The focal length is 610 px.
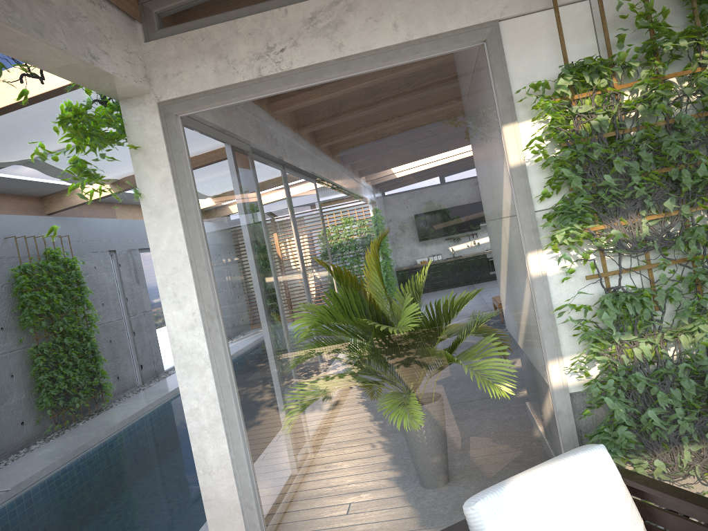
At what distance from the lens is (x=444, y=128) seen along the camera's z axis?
124 inches

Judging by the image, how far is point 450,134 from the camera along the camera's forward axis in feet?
10.3

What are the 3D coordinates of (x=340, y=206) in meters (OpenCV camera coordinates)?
(-0.07, -0.31, 3.24)

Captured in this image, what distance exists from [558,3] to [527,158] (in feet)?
2.47

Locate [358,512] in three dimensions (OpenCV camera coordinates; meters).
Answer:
(0.02, 1.34, 3.32)

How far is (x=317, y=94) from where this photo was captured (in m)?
3.22

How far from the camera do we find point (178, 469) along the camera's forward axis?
5.92 metres

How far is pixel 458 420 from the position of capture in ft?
10.6

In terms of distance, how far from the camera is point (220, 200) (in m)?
3.32

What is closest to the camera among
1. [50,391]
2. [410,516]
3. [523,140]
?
[523,140]

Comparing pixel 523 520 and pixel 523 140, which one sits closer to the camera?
pixel 523 520

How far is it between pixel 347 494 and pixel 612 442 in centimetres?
139

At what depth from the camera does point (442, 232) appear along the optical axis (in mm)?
3177

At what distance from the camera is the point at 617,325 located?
2.95 meters

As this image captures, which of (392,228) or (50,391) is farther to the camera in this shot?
(50,391)

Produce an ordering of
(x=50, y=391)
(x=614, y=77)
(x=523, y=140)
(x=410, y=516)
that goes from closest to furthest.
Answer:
1. (x=614, y=77)
2. (x=523, y=140)
3. (x=410, y=516)
4. (x=50, y=391)

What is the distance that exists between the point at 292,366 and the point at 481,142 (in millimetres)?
1543

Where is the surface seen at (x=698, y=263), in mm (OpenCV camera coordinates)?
(1600, -8, 2847)

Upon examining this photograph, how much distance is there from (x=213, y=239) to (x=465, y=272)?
137 centimetres

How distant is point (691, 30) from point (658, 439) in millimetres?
1895

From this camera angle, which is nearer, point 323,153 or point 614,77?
point 614,77

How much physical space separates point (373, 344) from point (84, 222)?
8.34 meters

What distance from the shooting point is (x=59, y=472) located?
666cm
